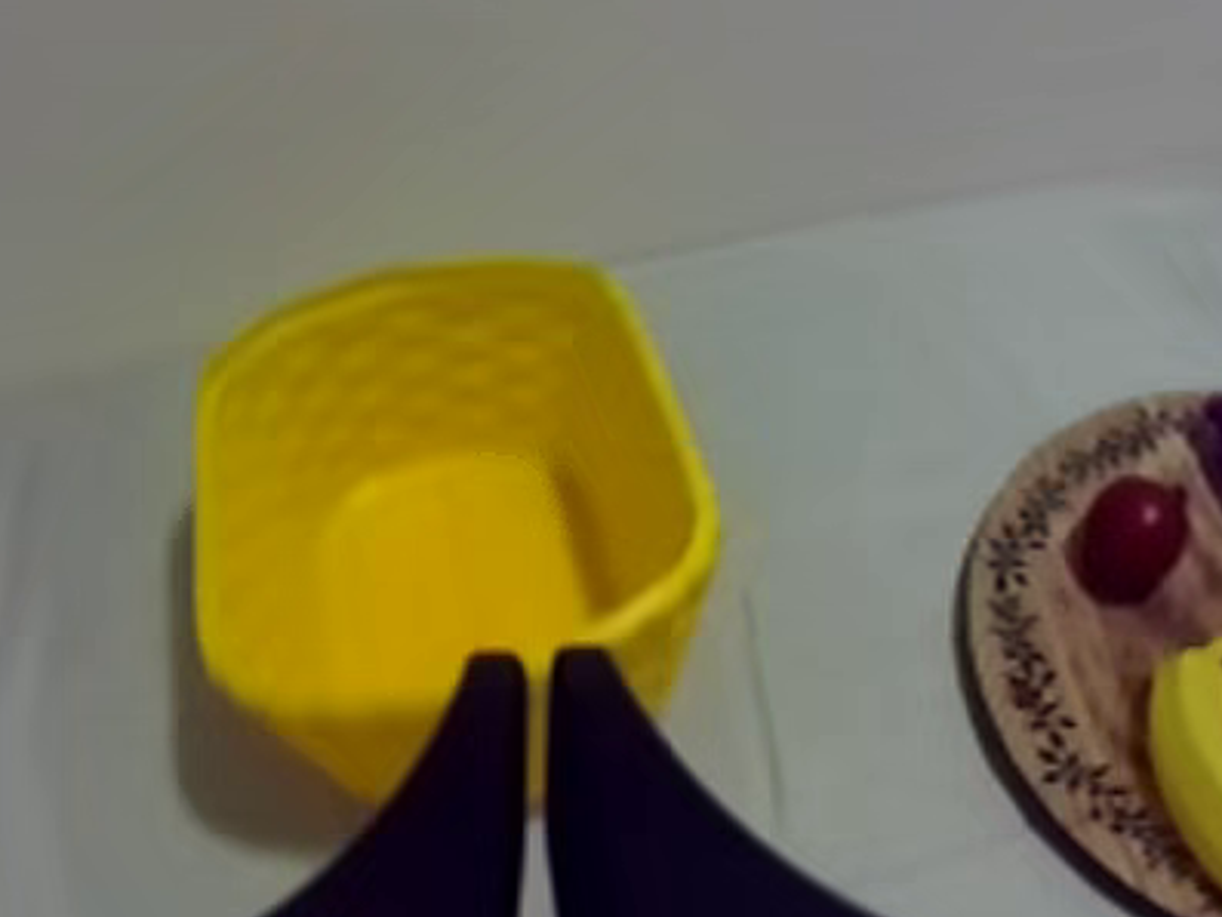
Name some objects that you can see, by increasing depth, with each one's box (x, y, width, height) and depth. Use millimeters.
- red toy fruit: [1074, 477, 117, 126], 477 mm
- yellow plastic basket: [194, 262, 526, 538], 606 mm

